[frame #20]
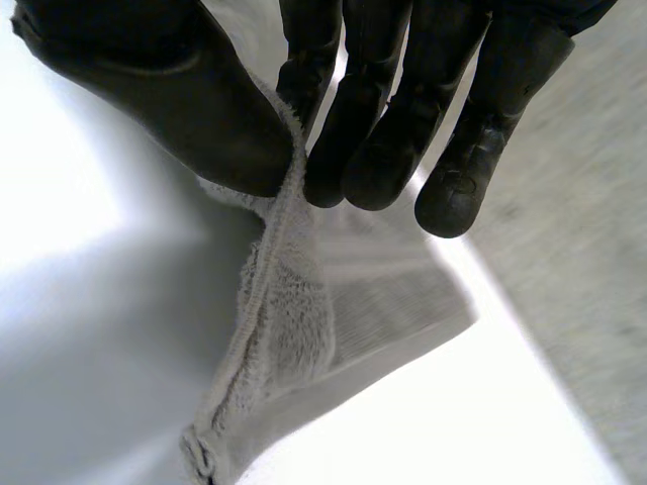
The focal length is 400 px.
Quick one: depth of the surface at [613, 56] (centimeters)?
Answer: 48.2 centimetres
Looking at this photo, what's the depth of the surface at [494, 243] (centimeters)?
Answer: 57.3 centimetres
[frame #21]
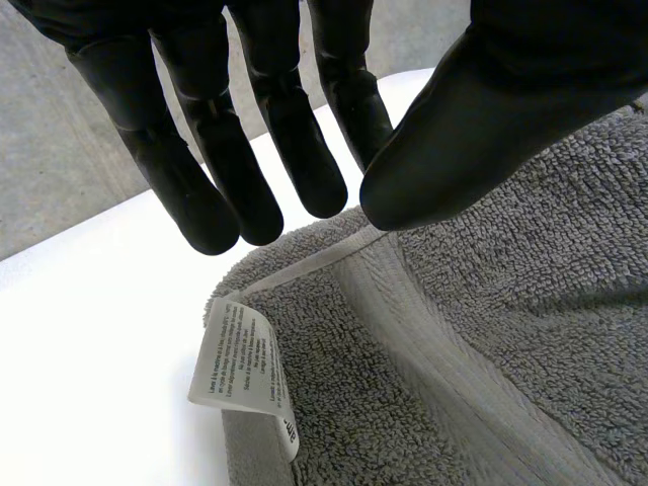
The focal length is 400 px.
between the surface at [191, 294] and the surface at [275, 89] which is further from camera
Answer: The surface at [191, 294]
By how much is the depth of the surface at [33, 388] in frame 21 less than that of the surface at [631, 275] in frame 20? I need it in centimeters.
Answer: 17.1 centimetres
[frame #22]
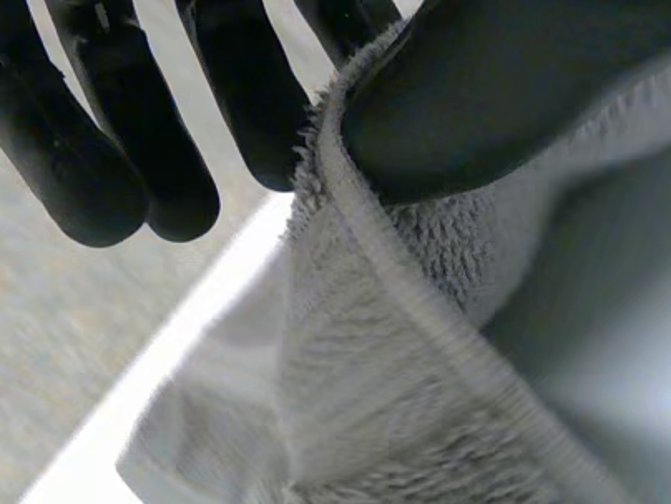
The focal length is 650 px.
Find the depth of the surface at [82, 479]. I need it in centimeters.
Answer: 49.1 centimetres
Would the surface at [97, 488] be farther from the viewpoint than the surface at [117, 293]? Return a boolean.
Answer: False
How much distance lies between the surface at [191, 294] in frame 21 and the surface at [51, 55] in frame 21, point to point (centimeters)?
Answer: 42.9 centimetres
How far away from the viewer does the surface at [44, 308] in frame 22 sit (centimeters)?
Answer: 56.1 centimetres
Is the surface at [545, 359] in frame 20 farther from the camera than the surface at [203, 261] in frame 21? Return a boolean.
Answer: True
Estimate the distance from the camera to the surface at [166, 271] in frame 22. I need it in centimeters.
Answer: 60.6 centimetres
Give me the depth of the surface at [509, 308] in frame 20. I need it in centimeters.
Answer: 54.6 centimetres
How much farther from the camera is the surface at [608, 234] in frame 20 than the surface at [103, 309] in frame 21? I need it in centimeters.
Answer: 10.6 centimetres
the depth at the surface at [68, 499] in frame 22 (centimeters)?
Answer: 48.1 centimetres
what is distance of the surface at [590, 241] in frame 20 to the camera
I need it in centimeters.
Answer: 50.6 centimetres
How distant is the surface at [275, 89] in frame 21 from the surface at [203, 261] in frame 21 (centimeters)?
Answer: 30.7 centimetres
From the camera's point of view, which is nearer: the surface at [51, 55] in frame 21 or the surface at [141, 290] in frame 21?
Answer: The surface at [141, 290] in frame 21
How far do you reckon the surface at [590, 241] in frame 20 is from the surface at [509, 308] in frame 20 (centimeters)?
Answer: 13.3 centimetres
